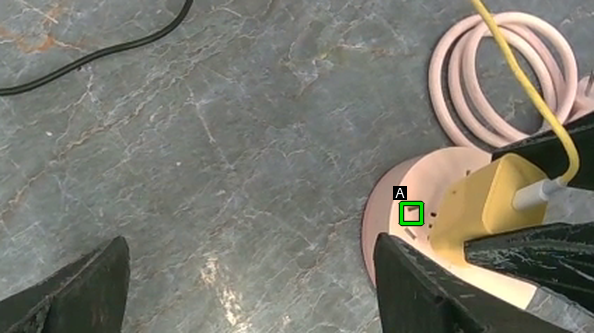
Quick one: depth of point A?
0.28 meters

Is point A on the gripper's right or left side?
right

